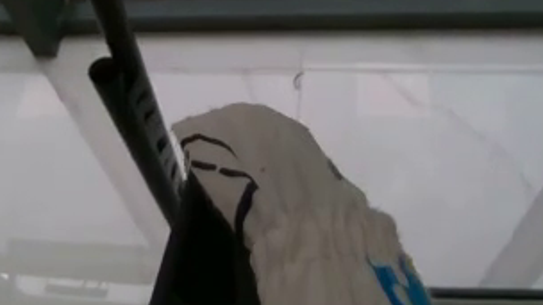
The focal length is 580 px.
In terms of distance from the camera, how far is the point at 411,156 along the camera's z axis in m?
1.239

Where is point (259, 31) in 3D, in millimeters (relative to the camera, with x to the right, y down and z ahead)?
(-33, -297, 1421)

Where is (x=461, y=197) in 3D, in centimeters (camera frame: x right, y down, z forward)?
(36.3, 8.6, 119.0)

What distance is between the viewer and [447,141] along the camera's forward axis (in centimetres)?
125.2

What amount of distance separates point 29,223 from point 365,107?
2.530 ft

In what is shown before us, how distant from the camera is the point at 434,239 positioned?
1150 mm

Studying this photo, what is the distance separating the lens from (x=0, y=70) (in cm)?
141.8

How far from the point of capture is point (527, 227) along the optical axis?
1.154m

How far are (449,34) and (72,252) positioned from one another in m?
0.967

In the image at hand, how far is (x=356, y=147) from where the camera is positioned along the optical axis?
1255mm

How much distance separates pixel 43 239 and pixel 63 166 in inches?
6.97

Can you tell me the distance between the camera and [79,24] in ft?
4.679

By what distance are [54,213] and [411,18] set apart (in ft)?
2.982

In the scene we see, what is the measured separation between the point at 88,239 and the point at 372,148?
0.622 meters

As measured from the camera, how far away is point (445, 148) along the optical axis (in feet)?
4.077

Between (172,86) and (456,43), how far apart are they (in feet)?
2.147

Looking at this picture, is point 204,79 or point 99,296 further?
point 204,79

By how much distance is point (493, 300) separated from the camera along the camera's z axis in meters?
1.091

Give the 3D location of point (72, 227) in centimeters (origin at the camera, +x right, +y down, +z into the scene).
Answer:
(-42.5, 16.0, 119.5)
